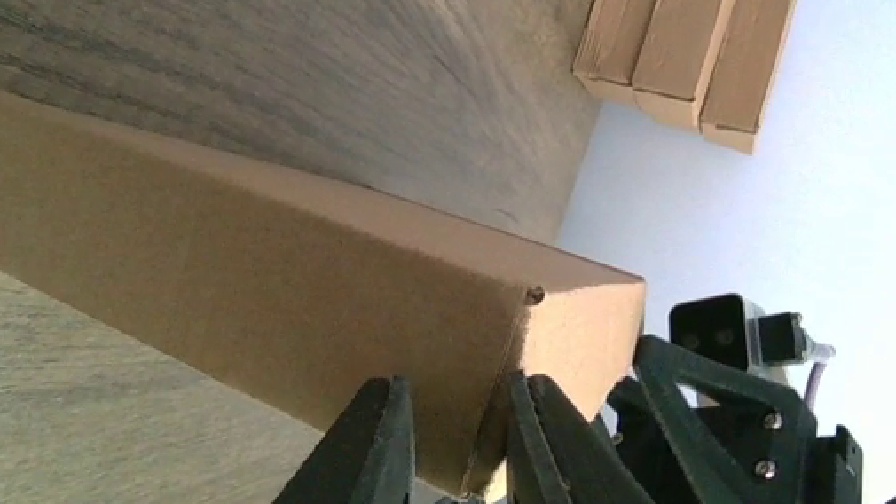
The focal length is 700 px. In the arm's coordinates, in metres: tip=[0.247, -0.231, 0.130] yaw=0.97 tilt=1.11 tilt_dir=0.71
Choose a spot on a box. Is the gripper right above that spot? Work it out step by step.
Box: at (235, 263)
Where the gripper would land: (304, 346)
Gap right in the image ≈ 0.004 m
Gap up in the image ≈ 0.007 m
Image right, in the arm's axes = (cos(yaw), sin(yaw)) = (cos(0.97), sin(0.97)) = (0.565, 0.825)
Image up, in the arm's axes = (-sin(yaw), cos(yaw)) = (-0.825, 0.565)
Move = gap right × image right + gap up × image up = 0.004 × (0.565, 0.825) + 0.007 × (-0.825, 0.565) = (-0.004, 0.007) m
Target = tip + move = (0.247, -0.231) + (-0.004, 0.007) = (0.243, -0.224) m
Distance to move = √((-0.004)² + 0.007²) = 0.008 m
Lined up (within 0.02 m)? 0.008 < 0.02, so yes
